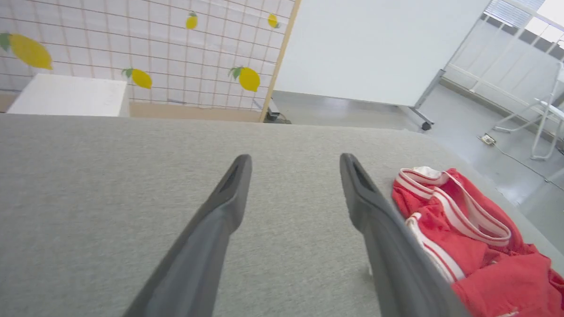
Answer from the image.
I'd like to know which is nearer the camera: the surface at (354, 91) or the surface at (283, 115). the surface at (283, 115)
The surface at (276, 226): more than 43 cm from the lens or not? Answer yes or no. no
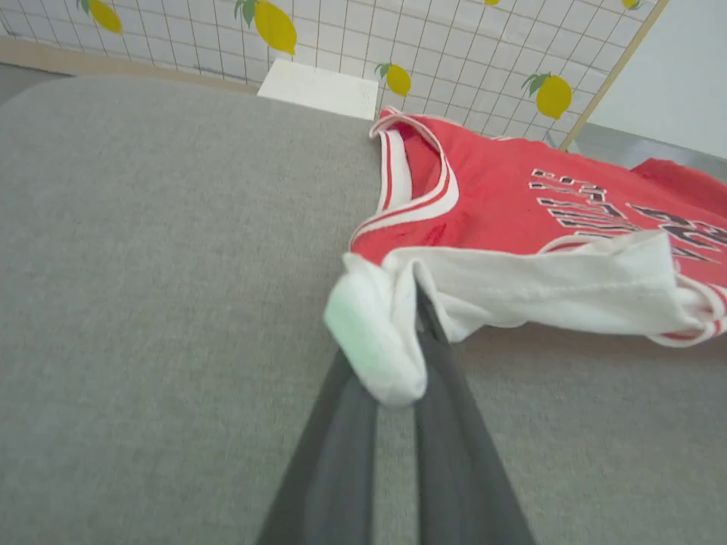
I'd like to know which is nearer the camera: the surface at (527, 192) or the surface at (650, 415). the surface at (650, 415)
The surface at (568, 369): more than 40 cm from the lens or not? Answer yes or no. no
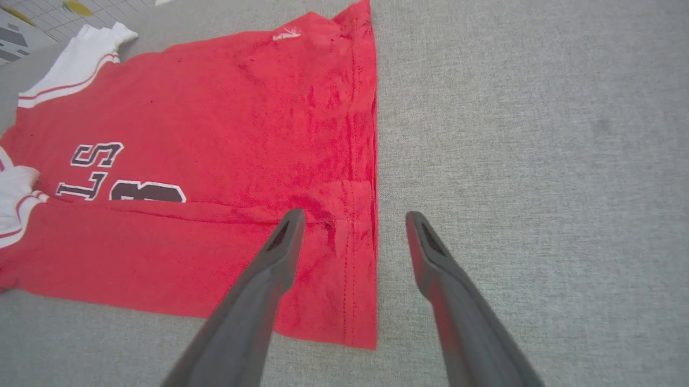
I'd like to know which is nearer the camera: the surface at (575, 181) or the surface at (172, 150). the surface at (575, 181)
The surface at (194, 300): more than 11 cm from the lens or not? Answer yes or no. yes
